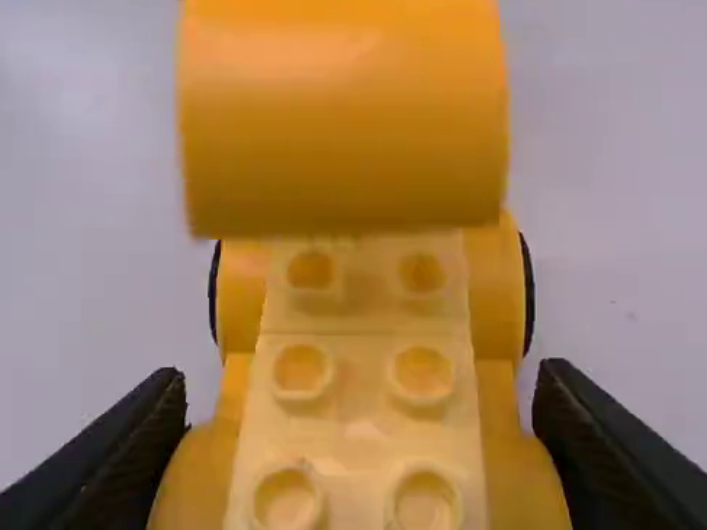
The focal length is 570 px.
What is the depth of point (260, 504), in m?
0.06
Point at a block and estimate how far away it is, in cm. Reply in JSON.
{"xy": [362, 424], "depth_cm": 7.2}
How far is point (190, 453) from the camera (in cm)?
7.6
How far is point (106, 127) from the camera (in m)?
0.18
